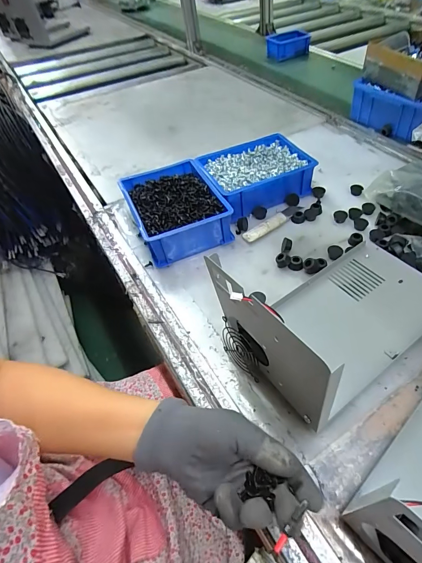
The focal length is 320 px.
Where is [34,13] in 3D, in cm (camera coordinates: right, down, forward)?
(-63.3, -98.6, 138.2)

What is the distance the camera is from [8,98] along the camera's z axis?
1.078 metres

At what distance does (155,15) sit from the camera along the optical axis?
1744mm

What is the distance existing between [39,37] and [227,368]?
161.3cm

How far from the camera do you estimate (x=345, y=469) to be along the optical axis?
0.301 metres

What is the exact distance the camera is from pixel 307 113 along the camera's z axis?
871mm

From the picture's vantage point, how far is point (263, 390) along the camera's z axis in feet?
1.229

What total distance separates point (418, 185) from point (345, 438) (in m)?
0.379

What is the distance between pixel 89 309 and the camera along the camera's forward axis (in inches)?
59.48

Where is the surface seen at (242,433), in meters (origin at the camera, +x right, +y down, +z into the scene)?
(0.029, 0.132, 0.263)

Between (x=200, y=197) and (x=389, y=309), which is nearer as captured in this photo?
(x=389, y=309)

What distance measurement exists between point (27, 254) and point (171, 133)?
0.646 m

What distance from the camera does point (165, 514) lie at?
343mm

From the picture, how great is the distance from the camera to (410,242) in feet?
1.522

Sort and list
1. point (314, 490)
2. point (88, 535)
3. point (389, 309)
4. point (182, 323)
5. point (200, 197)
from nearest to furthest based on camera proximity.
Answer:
1. point (314, 490)
2. point (88, 535)
3. point (389, 309)
4. point (182, 323)
5. point (200, 197)

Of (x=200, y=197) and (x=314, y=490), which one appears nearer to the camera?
(x=314, y=490)

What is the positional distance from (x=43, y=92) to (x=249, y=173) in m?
0.946

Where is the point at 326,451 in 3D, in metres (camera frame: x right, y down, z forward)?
(0.126, 0.184, 0.314)

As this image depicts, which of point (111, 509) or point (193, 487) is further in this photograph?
point (111, 509)

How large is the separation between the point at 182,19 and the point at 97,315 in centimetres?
141.0

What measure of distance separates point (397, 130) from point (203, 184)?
49.8 cm

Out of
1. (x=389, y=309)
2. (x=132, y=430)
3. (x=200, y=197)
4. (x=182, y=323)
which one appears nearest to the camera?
(x=132, y=430)

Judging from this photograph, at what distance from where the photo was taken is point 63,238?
4.016 ft
